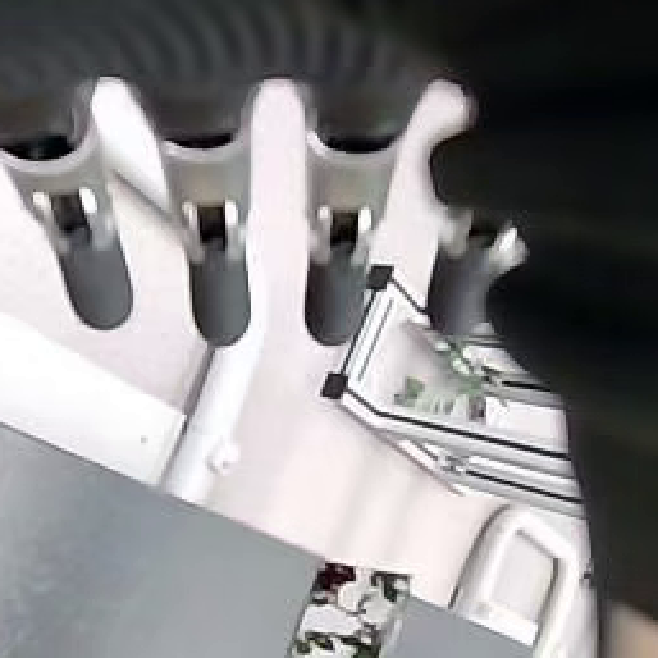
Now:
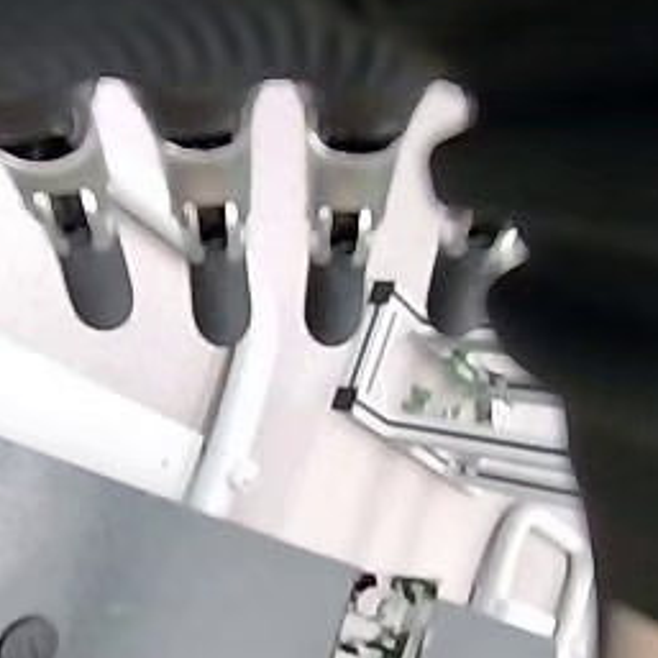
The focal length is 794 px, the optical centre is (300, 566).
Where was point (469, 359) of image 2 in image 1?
[466, 353]
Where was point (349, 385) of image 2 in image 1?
[340, 371]
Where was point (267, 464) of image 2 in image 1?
[250, 448]
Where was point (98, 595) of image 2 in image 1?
[24, 569]
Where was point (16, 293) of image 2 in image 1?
out of view
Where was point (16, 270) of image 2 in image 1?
out of view
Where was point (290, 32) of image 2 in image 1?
on the gripper
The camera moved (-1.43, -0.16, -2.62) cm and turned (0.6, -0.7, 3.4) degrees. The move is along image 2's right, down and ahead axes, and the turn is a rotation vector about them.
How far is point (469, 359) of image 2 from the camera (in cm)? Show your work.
In image 1: (466, 353)
Lens distortion: small
Without the rotation = (466, 353) rotated by (-0.6, 0.7, -3.4) degrees = (463, 352)
Parallax in y = 352 − 359 = -7 px, too small to triangulate
Depth by eye ≈ 127.5 cm
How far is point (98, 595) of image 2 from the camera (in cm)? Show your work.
In image 1: (24, 569)
Lens distortion: small
Without the rotation = (24, 569) rotated by (-0.6, 0.7, -3.4) degrees = (36, 593)
Parallax in x = 36 − 98 = -62 px
Pixels from centre = 36 − 300 = -264 px
Depth = (focal length × move right − pixels from centre × move ahead) ÷ parallax = (794 × (-1.43) − (-264) × (-2.62)) ÷ (-62) = (-1135.42 − 691.68) ÷ (-62) = -1827.1 ÷ (-62) = 29.5 cm
